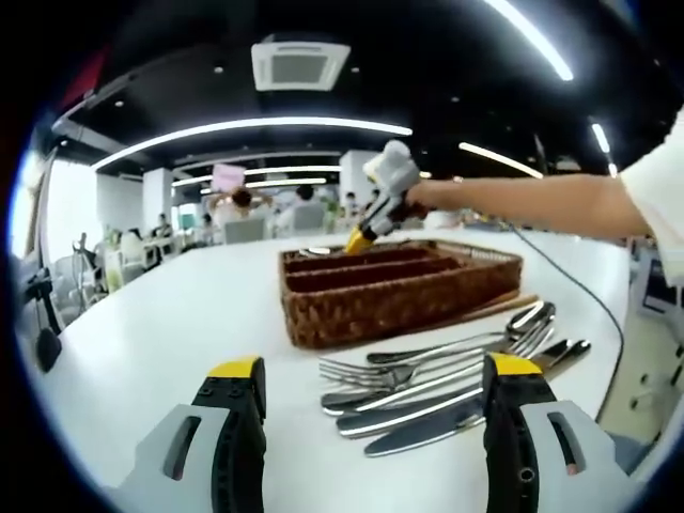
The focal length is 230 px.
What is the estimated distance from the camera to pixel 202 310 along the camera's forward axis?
0.251 meters

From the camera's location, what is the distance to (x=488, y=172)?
4.029 meters

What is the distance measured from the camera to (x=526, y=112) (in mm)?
2160

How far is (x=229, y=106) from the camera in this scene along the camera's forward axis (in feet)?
7.501

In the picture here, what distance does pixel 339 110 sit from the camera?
287.2 centimetres

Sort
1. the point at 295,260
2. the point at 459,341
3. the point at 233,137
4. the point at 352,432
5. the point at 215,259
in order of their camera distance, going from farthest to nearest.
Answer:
the point at 233,137 > the point at 215,259 > the point at 295,260 > the point at 459,341 > the point at 352,432

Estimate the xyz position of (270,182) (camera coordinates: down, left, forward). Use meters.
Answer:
(-1.767, 2.020, 4.413)

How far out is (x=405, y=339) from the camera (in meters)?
0.200

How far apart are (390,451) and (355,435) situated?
0.022 m

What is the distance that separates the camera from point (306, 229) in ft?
8.106

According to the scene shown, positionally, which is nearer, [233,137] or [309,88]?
[309,88]

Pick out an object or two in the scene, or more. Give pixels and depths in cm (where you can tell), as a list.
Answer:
- white table [160, 321]
- tray [406, 301]: 21.4 cm

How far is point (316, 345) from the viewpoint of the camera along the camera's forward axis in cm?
18.9

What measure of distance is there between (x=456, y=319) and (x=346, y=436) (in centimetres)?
17.8

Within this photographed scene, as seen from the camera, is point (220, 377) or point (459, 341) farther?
point (459, 341)

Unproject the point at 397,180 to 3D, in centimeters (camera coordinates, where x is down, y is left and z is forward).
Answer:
(-13.1, -5.2, 33.9)

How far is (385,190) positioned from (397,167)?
44mm

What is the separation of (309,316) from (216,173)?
290.1 centimetres
